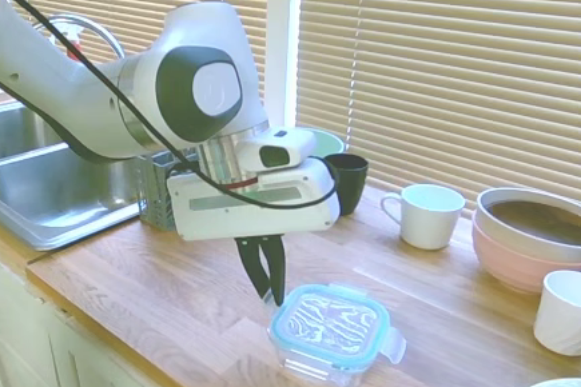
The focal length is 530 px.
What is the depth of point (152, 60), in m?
0.455
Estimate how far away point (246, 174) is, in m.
0.558
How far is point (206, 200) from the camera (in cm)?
62.1
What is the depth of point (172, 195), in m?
0.636
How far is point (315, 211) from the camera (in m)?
0.561
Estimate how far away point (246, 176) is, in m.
0.573
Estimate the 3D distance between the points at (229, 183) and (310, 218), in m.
0.097
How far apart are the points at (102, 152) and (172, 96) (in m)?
0.119
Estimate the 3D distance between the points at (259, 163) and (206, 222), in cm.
11.8
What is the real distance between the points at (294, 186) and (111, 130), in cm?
19.7
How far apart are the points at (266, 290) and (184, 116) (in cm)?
26.5
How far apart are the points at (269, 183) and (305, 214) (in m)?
0.051
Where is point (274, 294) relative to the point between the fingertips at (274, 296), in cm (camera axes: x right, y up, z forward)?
-0.1, 0.5, -1.5
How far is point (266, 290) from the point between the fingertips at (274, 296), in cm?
1.9
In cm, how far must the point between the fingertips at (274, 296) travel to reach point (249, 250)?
7.2
